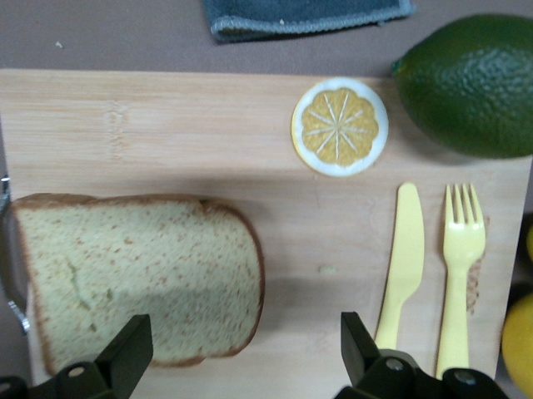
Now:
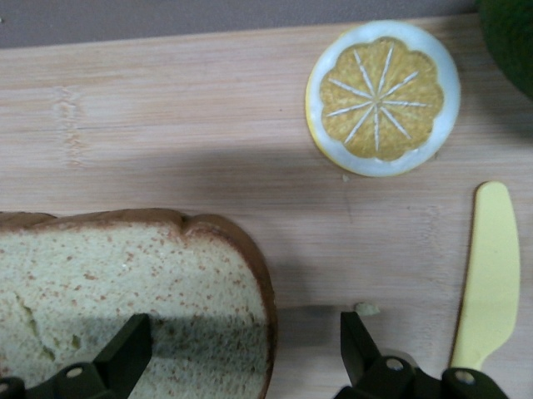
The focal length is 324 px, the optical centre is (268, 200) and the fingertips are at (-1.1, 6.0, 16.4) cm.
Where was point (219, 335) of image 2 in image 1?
[224, 285]
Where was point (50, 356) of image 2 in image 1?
[86, 307]
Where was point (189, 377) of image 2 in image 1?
[199, 319]
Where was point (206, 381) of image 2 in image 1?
[212, 322]
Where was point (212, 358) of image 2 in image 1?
[218, 303]
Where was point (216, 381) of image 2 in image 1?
[219, 322]
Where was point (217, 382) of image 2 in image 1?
[221, 322]
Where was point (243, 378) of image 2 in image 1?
[240, 318]
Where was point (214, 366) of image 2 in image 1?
[219, 309]
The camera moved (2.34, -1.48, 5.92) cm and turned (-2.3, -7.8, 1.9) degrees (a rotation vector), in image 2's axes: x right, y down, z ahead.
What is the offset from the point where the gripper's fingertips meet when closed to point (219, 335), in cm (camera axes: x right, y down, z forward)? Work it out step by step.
In image 1: (224, 285)
Lens distortion: small
Corrected for the turn = (224, 285) rotated by (2.3, 7.8, -1.9) degrees = (271, 271)
Disparity in y = 271 − 335 = -64 px
Pixels from centre = 271 − 200 = 71 px
Depth = (focal length × move down − pixels from centre × move ahead) ÷ disparity = (324 × (-1.48) − 71 × 5.92) ÷ (-64) = (-479.52 − 420.32) ÷ (-64) = -899.84 ÷ (-64) = 14.1 cm
Right of the camera = (x − centre x) × depth ÷ focal length = (219 − 268) × 14.1 ÷ 324 = -2.1 cm
Down from the camera = (y − centre y) × depth ÷ focal length = (335 − 200) × 14.1 ÷ 324 = 5.9 cm
From the fingertips = (right, down, depth) − fingertips = (-2.1, 5.9, 14.1) − (-1.1, 6.0, 16.4) = (-1.0, -0.1, -2.3) cm
If I closed now, would that point be between the fingertips? yes
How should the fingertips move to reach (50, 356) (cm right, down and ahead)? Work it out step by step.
In image 1: (86, 307)
Lens distortion: small
Corrected for the turn = (86, 307) rotated by (2.3, 7.8, -1.9) degrees = (145, 291)
Disparity in x = 145 − 50 = 95 px
Pixels from centre = 145 − 268 = -123 px
Depth = (focal length × move right − pixels from centre × move ahead) ÷ disparity = (324 × 2.34 − (-123) × 5.92) ÷ 95 = (758.16 − (-728.16)) ÷ 95 = 1486.32 ÷ 95 = 15.6 cm
Right of the camera ≈ -10.6 cm
Down from the camera ≈ 7.7 cm
From the fingertips = (right, down, depth) − fingertips = (-10.6, 7.7, 15.6) − (-1.1, 6.0, 16.4) = (-9.5, 1.7, -0.8) cm
If I closed now, would that point be between the fingertips? no
